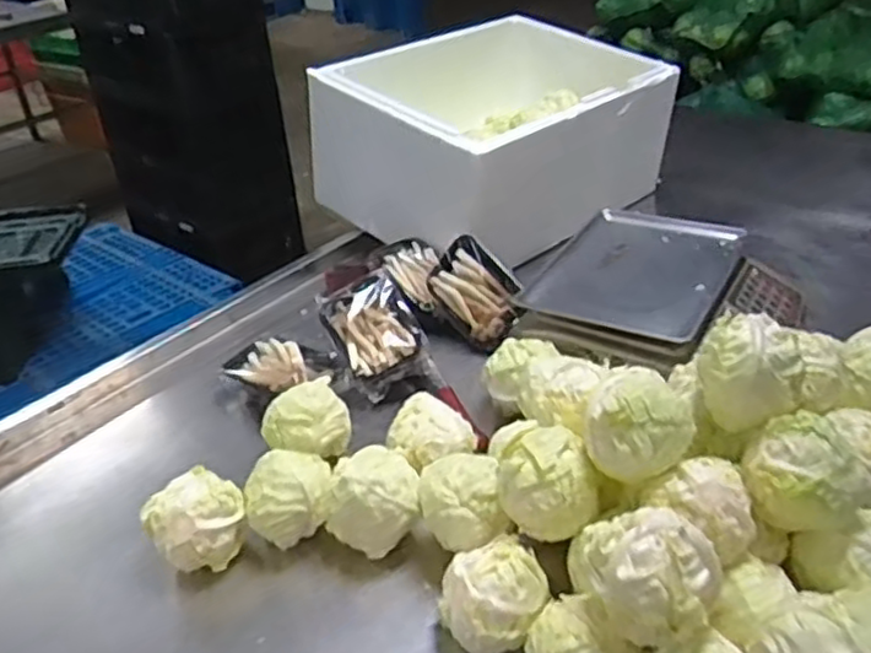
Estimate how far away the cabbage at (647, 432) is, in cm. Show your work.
Edges: (634, 366), (634, 484)
Physical size ≈ 11.2 cm
Size in pixels = 484 - 366 = 118 px
Focal length ≈ 820 px
Distance from the camera = focal length * physical size / size in pixels = 820 * 11.2 / 118 = 77.8 cm
